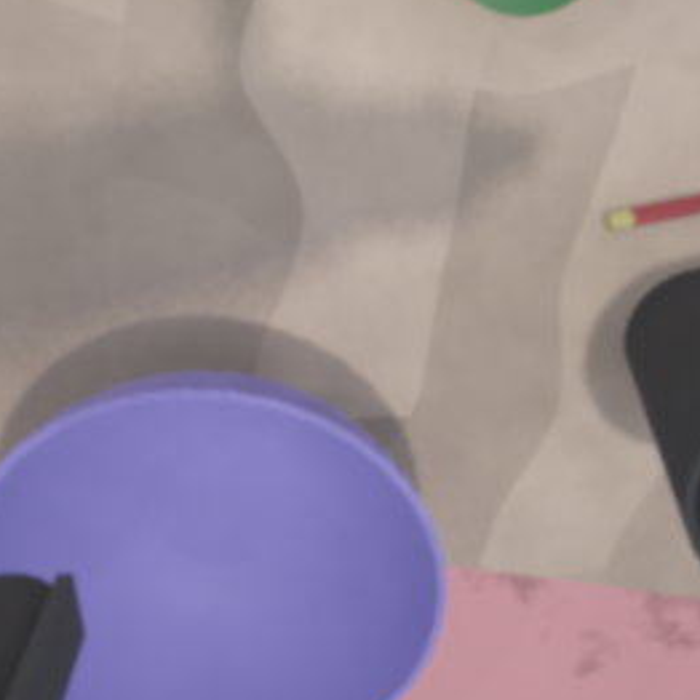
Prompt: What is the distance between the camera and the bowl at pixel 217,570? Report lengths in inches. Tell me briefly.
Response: 14.6 in, roughly.

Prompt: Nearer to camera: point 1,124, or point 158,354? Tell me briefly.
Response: Looks like point 1,124.

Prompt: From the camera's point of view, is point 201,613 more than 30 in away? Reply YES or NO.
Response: NO

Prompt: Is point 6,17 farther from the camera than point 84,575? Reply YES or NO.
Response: NO

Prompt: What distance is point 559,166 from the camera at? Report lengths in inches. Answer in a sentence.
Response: It's roughly 11.7 in from the lens.

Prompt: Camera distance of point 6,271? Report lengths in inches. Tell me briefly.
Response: 12.2 in from the camera.

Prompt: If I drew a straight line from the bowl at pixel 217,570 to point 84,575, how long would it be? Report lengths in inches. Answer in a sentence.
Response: My estimate is 2.0 in.

